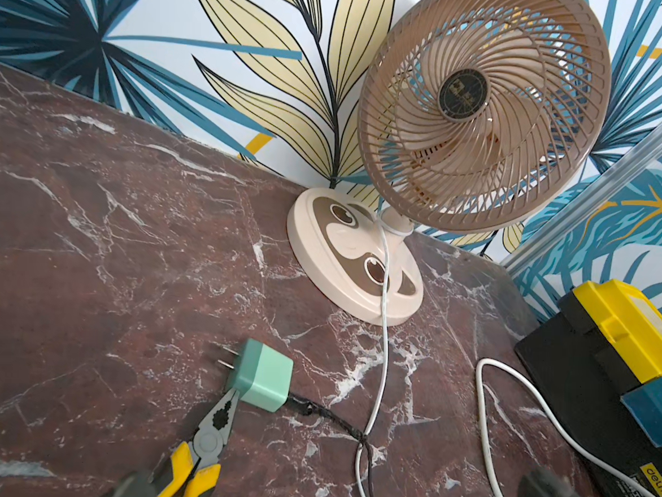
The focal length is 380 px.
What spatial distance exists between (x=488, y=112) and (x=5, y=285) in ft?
1.347

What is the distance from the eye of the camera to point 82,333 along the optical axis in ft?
0.888

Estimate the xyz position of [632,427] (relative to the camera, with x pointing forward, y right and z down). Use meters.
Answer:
(0.486, 0.400, 0.223)

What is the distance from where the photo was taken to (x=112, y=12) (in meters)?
0.415

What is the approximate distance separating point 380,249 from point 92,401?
14.53 inches

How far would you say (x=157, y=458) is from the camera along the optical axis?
0.806 feet

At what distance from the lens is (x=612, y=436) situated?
50.5cm

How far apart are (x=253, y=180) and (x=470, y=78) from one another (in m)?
0.288

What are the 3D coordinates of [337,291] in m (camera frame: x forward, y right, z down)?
(0.437, 0.008, 0.047)

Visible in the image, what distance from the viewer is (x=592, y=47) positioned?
333mm

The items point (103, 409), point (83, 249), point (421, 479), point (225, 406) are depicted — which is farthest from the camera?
point (421, 479)

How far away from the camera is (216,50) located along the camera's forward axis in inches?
18.26

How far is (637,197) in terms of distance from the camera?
0.758 meters

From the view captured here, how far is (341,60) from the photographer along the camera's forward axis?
1.673 ft

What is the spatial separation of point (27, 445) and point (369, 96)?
40.2cm

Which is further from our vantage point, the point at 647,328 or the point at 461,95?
the point at 647,328

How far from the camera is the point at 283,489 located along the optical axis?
27.8 cm

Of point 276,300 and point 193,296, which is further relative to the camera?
point 276,300

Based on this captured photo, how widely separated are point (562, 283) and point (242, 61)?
2.536 ft

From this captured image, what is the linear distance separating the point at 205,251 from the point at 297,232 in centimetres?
11.6

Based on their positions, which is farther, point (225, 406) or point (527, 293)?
point (527, 293)

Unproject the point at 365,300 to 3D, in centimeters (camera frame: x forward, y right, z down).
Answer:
(44.9, 4.2, 5.9)

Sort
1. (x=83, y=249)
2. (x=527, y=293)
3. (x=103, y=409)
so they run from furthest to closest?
1. (x=527, y=293)
2. (x=83, y=249)
3. (x=103, y=409)
